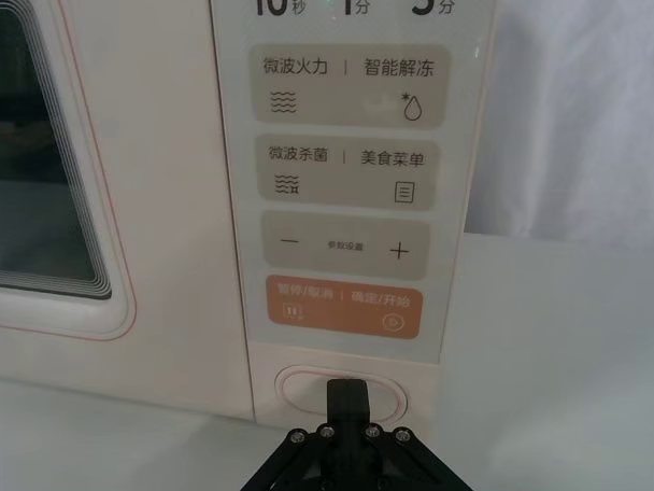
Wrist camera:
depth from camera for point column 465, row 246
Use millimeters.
387 millimeters.
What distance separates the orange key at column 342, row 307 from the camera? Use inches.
Roughly 6.3 inches from the viewpoint.
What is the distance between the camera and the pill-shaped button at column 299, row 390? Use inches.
7.3 inches, roughly.
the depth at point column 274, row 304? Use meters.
0.166 meters from the camera.
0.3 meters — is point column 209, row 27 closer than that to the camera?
Yep
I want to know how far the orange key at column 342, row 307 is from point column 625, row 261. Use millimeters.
324 millimeters
